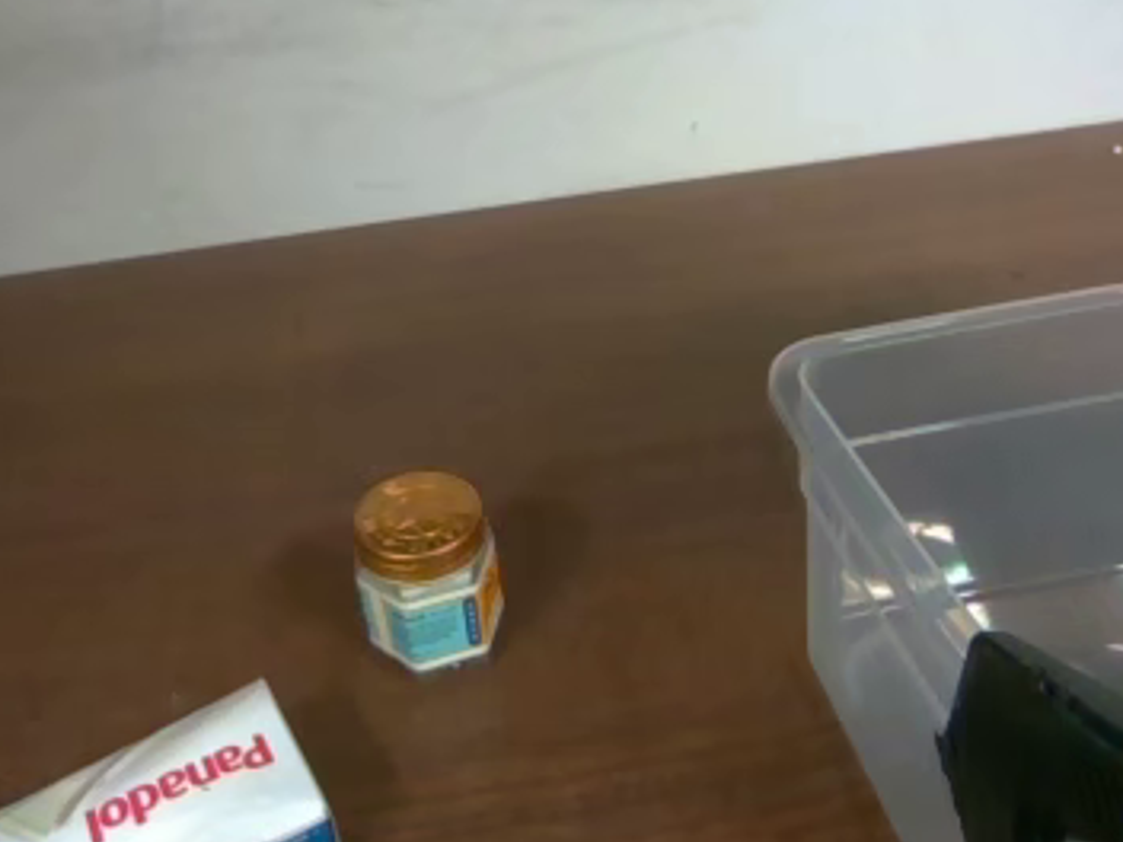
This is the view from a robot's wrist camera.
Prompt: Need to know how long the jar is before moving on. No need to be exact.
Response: around 6 cm

